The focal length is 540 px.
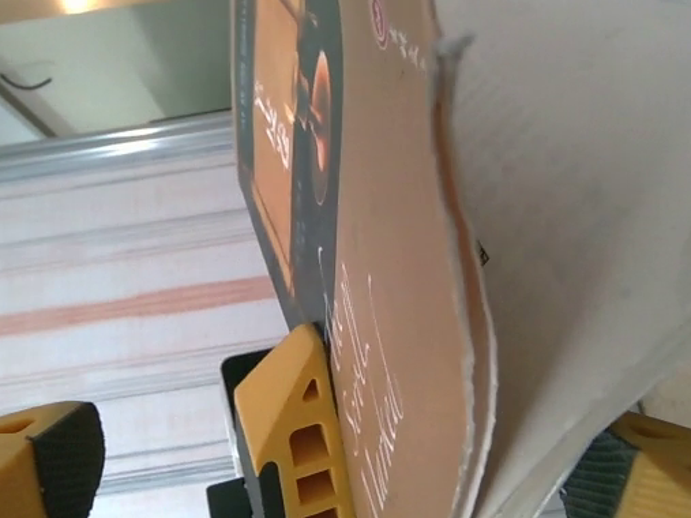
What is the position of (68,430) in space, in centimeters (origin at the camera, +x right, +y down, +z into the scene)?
(-4.3, 2.7, 8.3)

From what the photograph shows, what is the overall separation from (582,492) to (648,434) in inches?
0.59

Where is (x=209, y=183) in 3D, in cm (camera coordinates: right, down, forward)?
(-19.7, -10.9, 76.3)

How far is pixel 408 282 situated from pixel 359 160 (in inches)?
1.04

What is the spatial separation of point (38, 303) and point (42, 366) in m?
0.084

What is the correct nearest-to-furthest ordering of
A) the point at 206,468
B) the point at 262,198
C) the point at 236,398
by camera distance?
the point at 236,398
the point at 262,198
the point at 206,468

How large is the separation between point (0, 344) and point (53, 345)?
0.231 feet

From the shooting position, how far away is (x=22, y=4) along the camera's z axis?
0.563 m

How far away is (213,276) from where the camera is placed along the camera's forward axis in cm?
73.3

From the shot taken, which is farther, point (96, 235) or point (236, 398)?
point (96, 235)

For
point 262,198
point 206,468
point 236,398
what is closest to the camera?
point 236,398

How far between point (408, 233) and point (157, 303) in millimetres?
696

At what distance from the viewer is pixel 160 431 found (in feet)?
2.238

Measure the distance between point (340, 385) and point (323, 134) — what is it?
0.065 metres

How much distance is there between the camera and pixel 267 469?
0.469 ft

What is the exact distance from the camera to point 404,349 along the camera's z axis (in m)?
0.091

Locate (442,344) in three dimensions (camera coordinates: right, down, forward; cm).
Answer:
(1.3, 1.2, 7.6)

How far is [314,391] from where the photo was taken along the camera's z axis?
150 mm

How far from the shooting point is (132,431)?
680 millimetres

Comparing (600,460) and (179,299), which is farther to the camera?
(179,299)

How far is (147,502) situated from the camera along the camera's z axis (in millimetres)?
663

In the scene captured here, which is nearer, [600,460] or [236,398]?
[600,460]

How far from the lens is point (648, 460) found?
0.072 m
